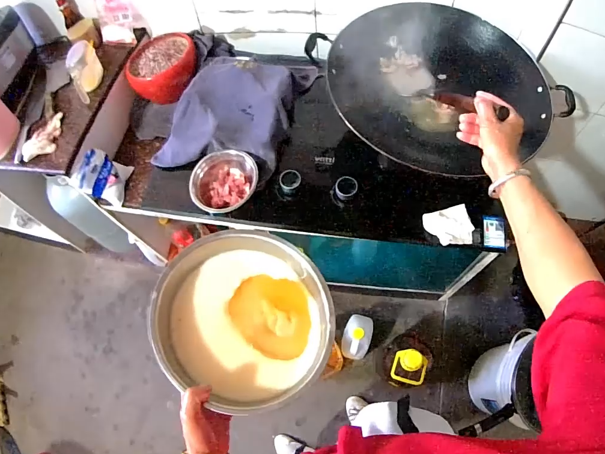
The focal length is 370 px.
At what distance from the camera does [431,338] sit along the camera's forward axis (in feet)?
3.991

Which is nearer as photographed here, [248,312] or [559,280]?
[559,280]

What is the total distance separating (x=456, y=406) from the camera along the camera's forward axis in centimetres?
107.6

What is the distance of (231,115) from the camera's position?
733mm

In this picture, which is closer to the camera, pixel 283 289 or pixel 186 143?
pixel 283 289

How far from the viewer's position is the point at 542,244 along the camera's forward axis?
1.137 feet

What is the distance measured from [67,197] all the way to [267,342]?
99.4cm

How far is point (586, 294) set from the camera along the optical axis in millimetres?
269

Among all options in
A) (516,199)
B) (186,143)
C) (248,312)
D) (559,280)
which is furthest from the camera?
(186,143)

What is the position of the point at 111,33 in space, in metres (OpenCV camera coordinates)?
(-0.562, -0.519, 0.849)

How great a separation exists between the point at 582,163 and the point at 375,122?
2.548ft

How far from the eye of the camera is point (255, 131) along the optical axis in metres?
0.717

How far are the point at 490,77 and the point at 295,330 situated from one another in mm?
615

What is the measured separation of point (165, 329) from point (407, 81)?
0.601m

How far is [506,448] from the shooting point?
0.712 feet

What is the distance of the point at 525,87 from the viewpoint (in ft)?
2.014

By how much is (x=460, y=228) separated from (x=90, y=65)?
0.956 m

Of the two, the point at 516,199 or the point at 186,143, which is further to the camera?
the point at 186,143

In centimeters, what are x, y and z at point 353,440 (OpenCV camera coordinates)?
(4.1, 20.6, 31.6)

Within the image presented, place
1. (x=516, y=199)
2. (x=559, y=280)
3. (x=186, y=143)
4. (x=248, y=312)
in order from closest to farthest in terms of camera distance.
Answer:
(x=559, y=280) < (x=516, y=199) < (x=248, y=312) < (x=186, y=143)

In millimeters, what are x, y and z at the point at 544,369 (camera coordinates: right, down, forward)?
(213, 135, 270)

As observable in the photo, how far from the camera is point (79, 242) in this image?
4.379 ft

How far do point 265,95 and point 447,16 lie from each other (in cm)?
40.1
